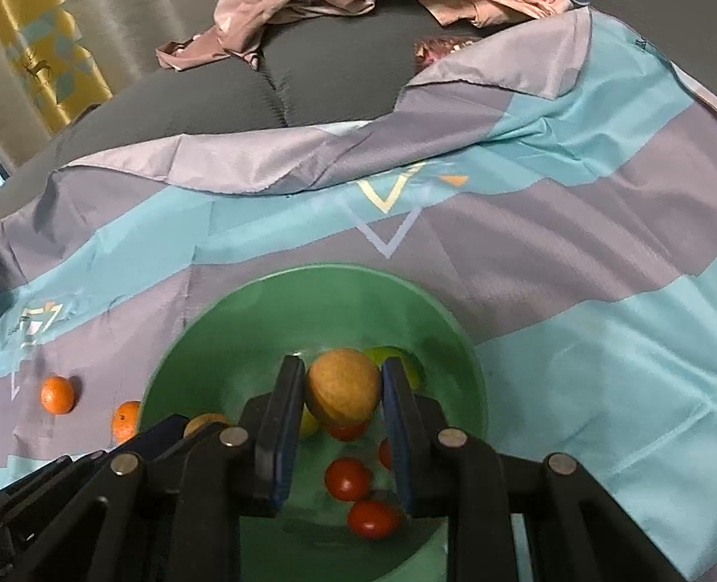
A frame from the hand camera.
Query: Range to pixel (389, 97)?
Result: 477 millimeters
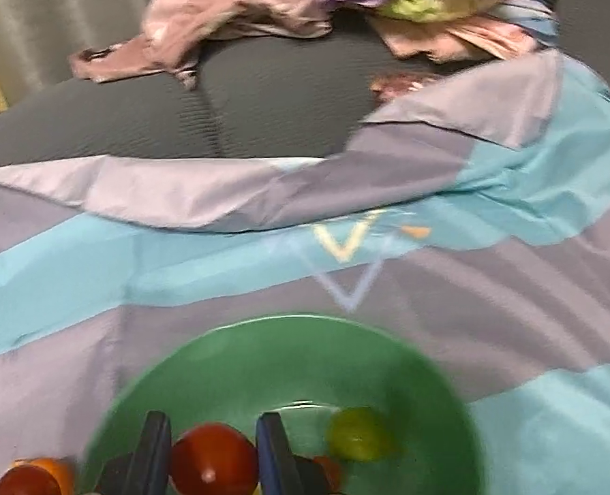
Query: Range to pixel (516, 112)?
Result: 456 millimeters
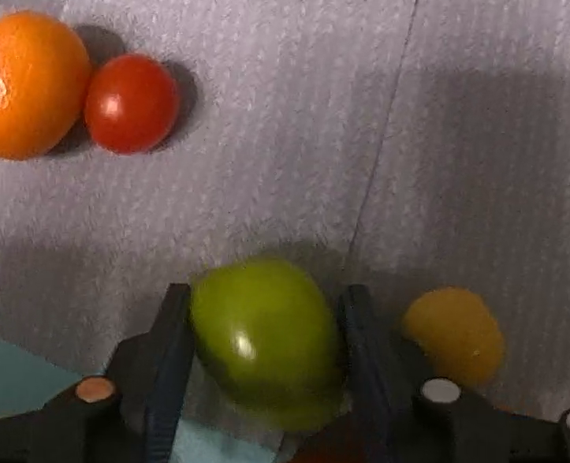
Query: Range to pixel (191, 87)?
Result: 142 millimeters
